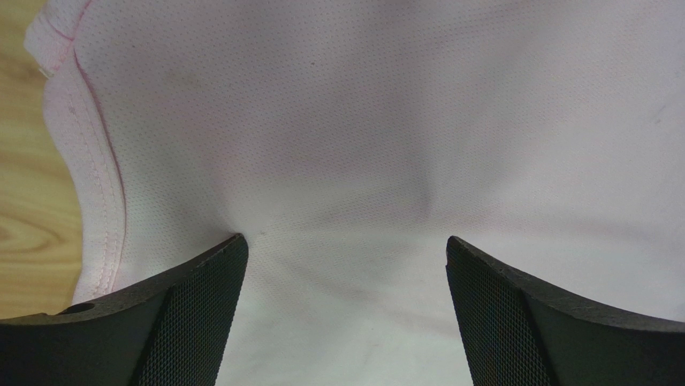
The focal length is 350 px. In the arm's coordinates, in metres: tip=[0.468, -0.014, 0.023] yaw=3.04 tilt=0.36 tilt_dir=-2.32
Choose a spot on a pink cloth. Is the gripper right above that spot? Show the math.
Pink cloth: pixel (350, 130)
Spot straight below the gripper: (341, 228)
Gap right in the image ≈ 0.004 m
Gap up in the image ≈ 0.046 m
Image right, in the arm's axes = (cos(yaw), sin(yaw)) = (cos(3.04), sin(3.04)) = (-0.995, 0.101)
Image up, in the arm's axes = (-sin(yaw), cos(yaw)) = (-0.101, -0.995)
Move = gap right × image right + gap up × image up = 0.004 × (-0.995, 0.101) + 0.046 × (-0.101, -0.995) = (-0.009, -0.045) m
New position = tip + move = (0.468, -0.014) + (-0.009, -0.045) = (0.459, -0.059) m
Distance to move = √((-0.009)² + (-0.045)²) = 0.046 m
Lined up (within 0.02 m)? 0.046 ≥ 0.02, so no
